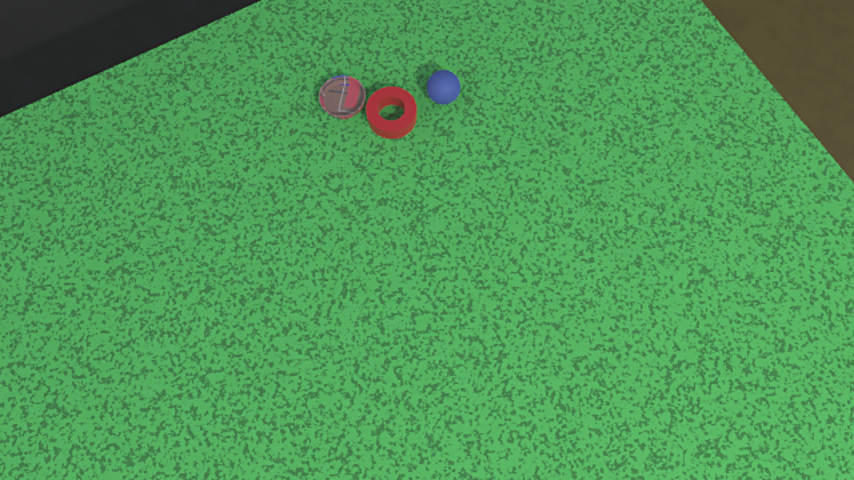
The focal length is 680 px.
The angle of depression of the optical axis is 71 degrees.
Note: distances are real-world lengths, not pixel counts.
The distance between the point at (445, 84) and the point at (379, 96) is 7.9cm.
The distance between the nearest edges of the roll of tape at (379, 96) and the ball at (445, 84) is 1.8cm.
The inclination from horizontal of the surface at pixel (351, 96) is 1 degree.
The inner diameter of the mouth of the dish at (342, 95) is 5.2cm.
